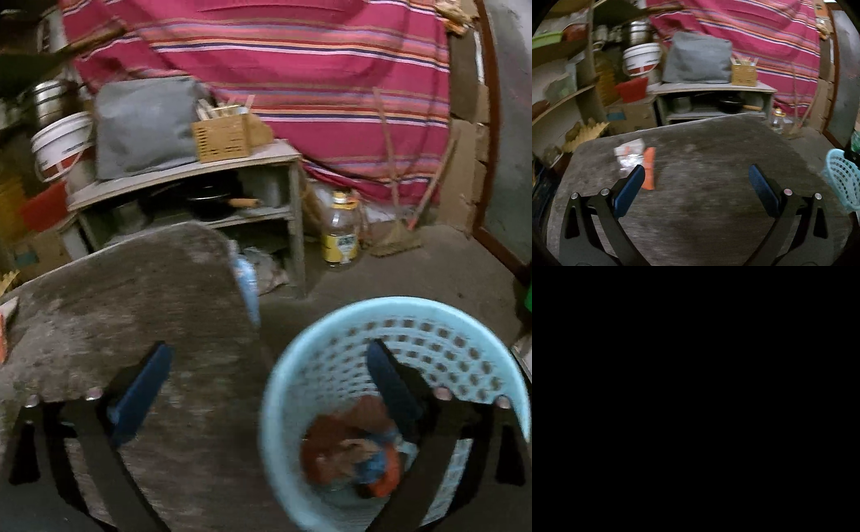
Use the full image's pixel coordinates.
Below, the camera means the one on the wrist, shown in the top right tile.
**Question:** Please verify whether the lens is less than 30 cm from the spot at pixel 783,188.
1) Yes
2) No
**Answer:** 1) Yes

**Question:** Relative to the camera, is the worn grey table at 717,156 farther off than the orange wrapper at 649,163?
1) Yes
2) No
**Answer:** 1) Yes

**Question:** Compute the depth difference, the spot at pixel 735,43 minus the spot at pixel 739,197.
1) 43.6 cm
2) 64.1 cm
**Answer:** 2) 64.1 cm

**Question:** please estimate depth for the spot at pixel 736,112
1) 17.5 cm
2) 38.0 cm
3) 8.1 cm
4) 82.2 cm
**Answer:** 4) 82.2 cm

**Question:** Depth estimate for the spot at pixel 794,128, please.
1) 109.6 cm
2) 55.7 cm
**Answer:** 1) 109.6 cm

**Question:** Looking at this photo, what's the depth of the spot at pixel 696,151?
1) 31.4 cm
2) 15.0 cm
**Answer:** 1) 31.4 cm

